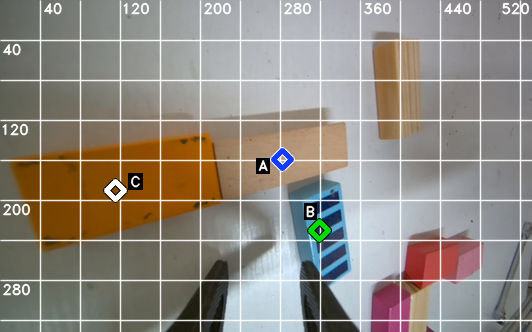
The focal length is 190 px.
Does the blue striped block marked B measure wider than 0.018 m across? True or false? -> True
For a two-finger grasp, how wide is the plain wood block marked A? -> 0.024 m
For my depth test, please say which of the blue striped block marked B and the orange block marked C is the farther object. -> The blue striped block
